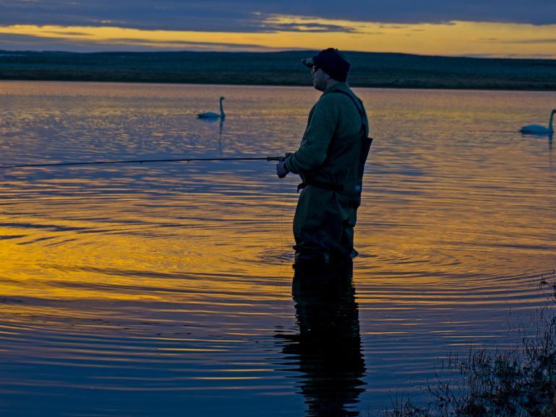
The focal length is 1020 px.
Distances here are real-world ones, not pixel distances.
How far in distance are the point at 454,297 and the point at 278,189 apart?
685cm

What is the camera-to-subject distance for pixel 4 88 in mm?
56514

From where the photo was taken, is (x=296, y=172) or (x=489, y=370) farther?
(x=296, y=172)

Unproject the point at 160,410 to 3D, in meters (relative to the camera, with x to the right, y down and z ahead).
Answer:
(-0.55, 0.94, 4.78)

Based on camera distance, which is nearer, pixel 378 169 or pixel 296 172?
pixel 296 172

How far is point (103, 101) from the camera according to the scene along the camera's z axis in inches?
1729

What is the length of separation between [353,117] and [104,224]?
3.63 meters

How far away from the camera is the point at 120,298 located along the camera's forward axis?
711 centimetres

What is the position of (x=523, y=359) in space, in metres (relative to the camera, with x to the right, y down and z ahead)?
(1.38, 0.85, 5.71)

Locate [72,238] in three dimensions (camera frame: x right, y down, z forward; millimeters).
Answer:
(-1888, 279, 9373)

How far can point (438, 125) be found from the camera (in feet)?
103

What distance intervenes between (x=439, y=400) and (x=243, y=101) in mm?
43976

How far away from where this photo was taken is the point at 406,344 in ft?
19.9

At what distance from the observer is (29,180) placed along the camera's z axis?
1405 centimetres

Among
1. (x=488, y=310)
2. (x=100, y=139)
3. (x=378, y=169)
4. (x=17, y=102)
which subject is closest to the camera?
(x=488, y=310)

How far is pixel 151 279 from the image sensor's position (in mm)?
7745

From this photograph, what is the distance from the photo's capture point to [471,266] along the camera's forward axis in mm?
8568

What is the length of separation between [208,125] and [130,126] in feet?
8.88

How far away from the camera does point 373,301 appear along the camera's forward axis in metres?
7.19

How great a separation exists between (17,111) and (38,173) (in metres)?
19.2

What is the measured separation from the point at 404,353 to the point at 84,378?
6.01 ft

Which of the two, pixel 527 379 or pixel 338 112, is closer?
pixel 527 379

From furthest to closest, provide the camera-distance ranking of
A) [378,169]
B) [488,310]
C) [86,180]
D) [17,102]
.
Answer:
[17,102] > [378,169] > [86,180] > [488,310]
